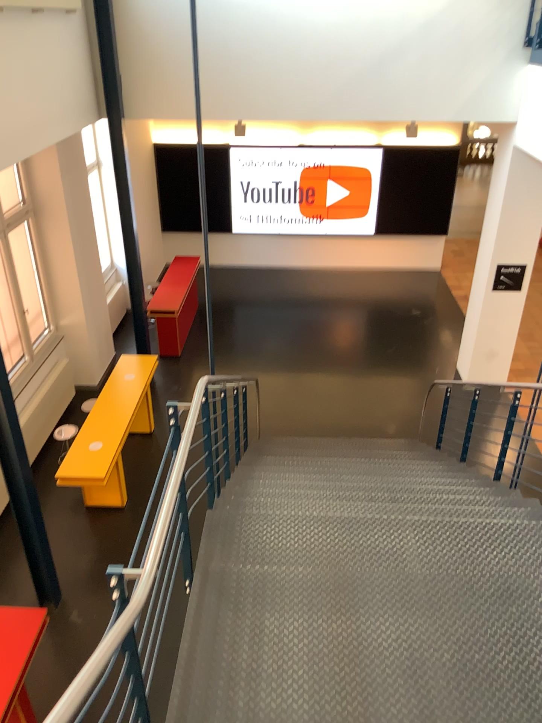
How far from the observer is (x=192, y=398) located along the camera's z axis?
8.67 feet

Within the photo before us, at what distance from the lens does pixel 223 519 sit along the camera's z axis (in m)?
3.45

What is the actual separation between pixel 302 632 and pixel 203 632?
0.45 meters

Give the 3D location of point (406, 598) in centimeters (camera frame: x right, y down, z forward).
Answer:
(66, 119, 291)

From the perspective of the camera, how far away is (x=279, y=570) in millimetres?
3062

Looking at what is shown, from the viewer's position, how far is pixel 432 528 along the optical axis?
3328 mm

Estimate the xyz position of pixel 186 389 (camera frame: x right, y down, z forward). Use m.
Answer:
(-0.38, 0.16, 2.70)

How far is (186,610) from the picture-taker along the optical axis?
2.82 m

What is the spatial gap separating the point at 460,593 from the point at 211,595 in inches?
47.9

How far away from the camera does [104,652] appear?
137 centimetres

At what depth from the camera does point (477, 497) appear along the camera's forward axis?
4.03m

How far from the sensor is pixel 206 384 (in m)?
2.84

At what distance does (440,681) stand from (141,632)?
130cm

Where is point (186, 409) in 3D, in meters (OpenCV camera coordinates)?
(-0.36, 0.24, 2.60)

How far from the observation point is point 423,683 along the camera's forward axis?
8.33 ft

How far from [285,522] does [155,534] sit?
1.53 meters
